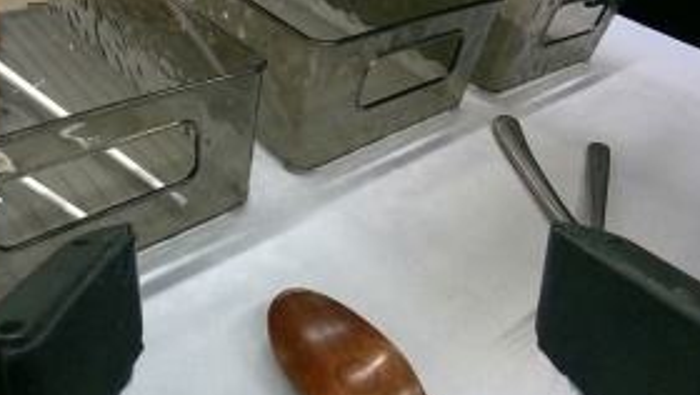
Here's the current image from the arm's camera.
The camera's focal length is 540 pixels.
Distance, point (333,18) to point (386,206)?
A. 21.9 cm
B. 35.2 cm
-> A.
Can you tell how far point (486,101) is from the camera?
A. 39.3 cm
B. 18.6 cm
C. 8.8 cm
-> A.
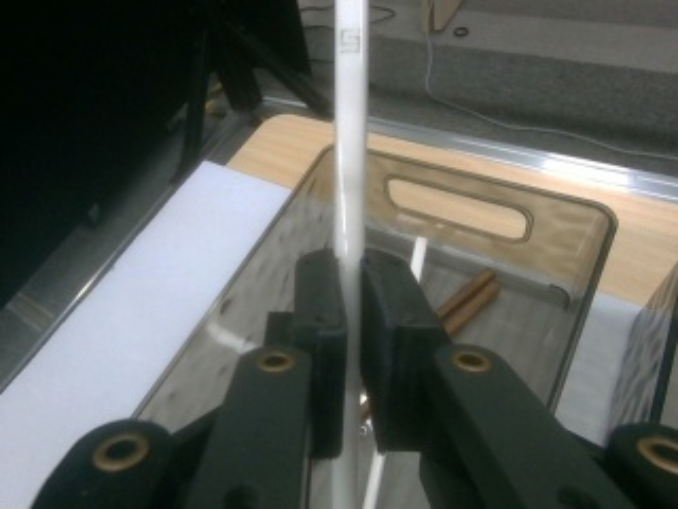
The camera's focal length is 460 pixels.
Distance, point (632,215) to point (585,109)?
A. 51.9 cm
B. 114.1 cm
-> B.
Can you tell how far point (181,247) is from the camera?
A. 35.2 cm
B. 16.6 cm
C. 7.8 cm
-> A.
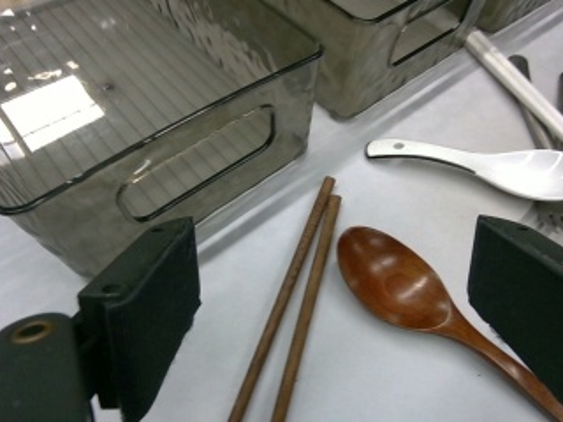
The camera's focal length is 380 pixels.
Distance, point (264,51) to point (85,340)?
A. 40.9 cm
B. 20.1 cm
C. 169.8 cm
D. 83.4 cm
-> B.
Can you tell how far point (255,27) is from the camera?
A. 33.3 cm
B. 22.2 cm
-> B.
